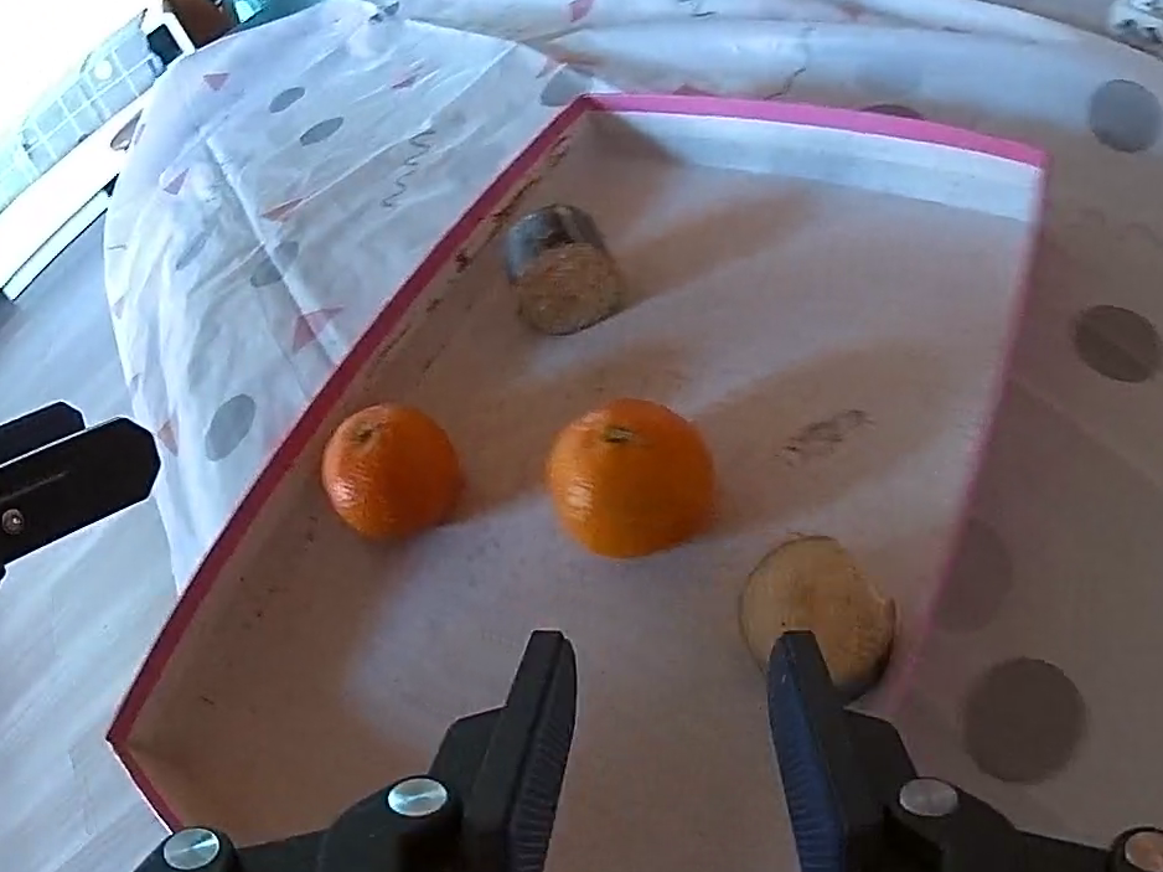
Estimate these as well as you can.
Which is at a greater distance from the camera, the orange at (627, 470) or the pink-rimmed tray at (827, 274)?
The pink-rimmed tray.
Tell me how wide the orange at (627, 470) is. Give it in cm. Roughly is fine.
About 4 centimetres.
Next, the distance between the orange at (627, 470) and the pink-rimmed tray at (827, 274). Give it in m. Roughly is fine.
About 0.11 metres.
